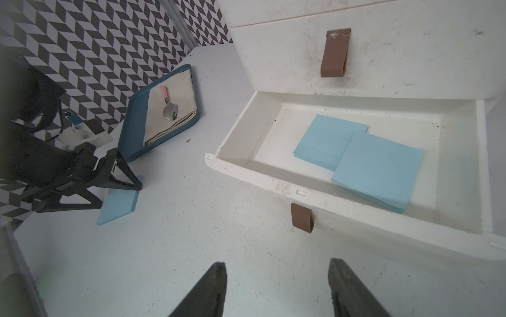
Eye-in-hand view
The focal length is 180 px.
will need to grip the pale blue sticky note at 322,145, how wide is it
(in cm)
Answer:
roughly 5.8 cm
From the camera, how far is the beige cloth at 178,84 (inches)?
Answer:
Depth: 19.9 in.
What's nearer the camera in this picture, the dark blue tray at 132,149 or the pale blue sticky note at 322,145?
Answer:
Closer: the pale blue sticky note
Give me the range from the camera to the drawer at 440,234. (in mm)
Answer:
Roughly 112 mm from the viewpoint.
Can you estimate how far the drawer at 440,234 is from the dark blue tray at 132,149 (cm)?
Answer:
Best guess: 53.0 cm.
